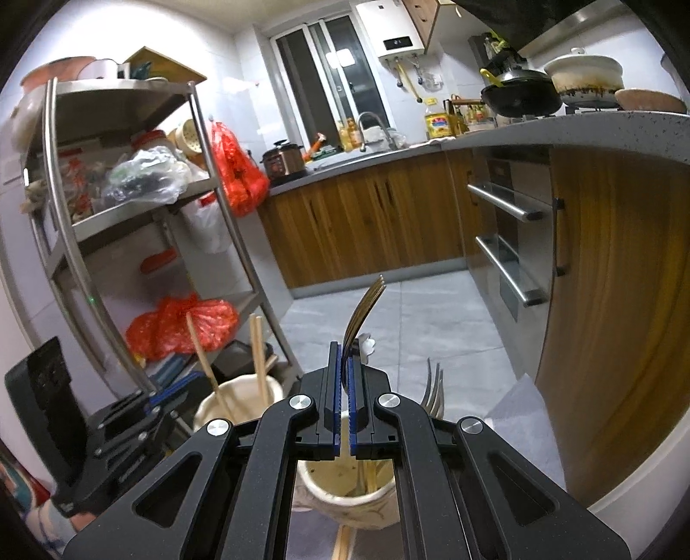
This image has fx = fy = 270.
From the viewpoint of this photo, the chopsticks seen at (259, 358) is 19 centimetres away.
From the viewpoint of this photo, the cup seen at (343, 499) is 12 centimetres away.
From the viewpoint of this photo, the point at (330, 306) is 167 centimetres away.
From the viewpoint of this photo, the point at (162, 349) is 55 centimetres away.
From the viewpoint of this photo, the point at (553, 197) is 36 centimetres away.
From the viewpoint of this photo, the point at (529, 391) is 27 centimetres away.
